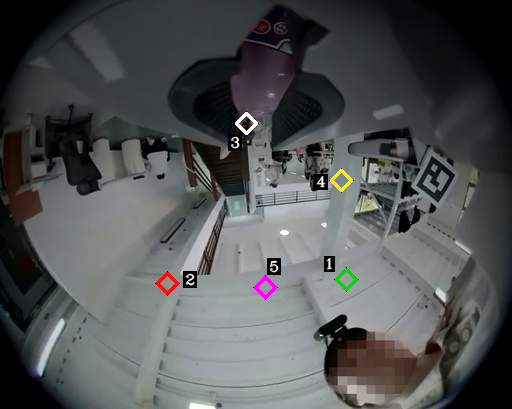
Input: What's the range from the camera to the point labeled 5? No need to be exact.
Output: 5 ft
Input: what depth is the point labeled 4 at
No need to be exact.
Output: 4 ft
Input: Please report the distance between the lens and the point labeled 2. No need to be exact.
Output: 5 ft
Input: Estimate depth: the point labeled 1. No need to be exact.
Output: 5 ft
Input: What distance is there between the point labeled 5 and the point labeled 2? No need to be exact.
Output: 5 ft
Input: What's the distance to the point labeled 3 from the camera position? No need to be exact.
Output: 3 ft
